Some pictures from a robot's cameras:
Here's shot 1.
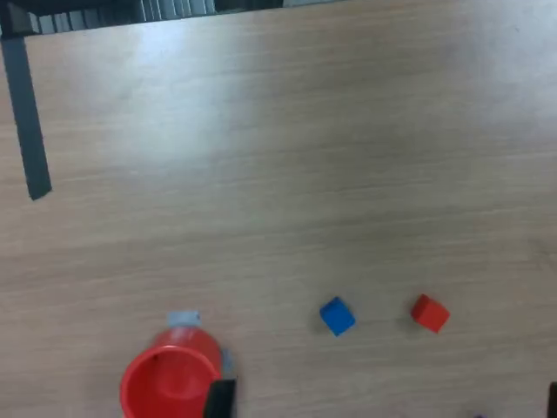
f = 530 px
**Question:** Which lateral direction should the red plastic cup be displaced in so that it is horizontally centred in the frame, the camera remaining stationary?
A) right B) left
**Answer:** A) right

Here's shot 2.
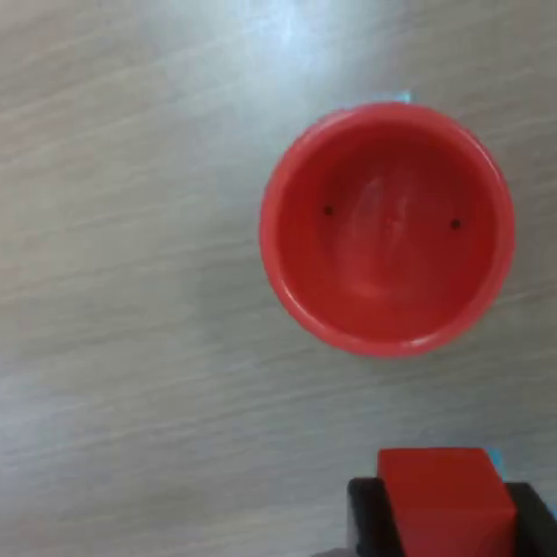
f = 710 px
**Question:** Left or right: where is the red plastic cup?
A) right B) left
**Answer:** A) right

